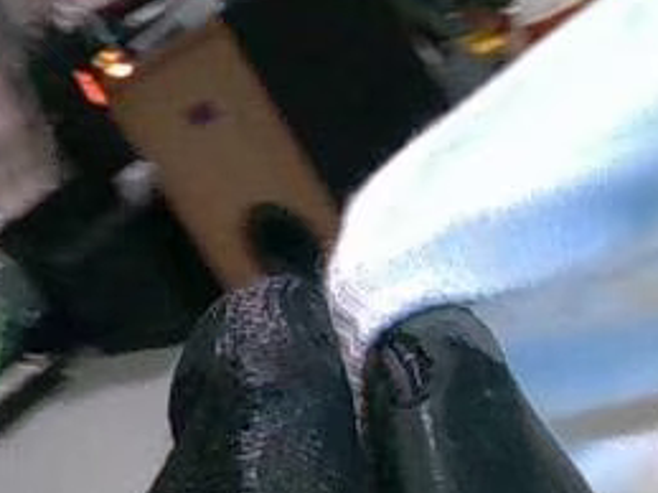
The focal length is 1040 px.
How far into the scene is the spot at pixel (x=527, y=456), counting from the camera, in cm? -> 6.8
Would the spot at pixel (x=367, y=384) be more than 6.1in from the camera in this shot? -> no
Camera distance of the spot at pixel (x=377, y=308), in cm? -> 8.7
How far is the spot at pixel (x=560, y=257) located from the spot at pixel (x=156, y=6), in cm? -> 99.4
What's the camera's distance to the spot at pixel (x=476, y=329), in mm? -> 83
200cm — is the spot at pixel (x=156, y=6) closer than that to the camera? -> yes
